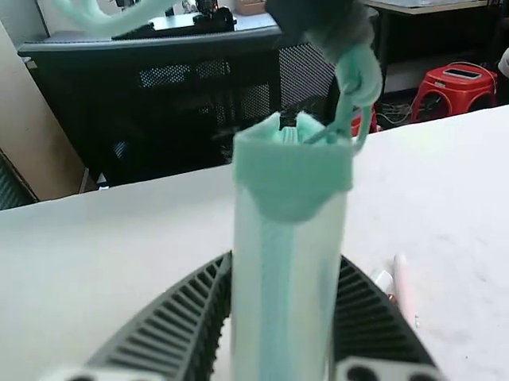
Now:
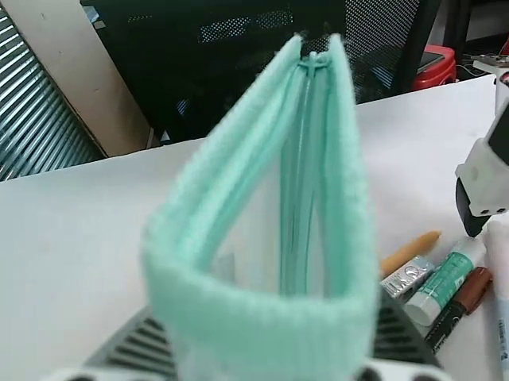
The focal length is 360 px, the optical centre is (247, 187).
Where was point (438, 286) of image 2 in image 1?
hidden
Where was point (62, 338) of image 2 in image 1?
out of view
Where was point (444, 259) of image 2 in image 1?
hidden
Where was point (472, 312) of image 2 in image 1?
hidden
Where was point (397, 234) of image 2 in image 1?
hidden
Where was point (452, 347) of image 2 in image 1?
hidden
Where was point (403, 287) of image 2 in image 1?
hidden
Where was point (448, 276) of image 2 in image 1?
hidden
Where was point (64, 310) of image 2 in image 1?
out of view
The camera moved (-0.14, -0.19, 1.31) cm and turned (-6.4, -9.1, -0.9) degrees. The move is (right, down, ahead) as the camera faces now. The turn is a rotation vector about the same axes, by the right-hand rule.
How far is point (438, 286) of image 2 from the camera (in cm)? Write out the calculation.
Match in image 1: hidden, so can't triangulate
Estimated depth ≈ 23.6 cm
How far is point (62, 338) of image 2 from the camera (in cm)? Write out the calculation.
Match in image 1: out of view, so can't triangulate
Estimated depth ≈ 26.6 cm
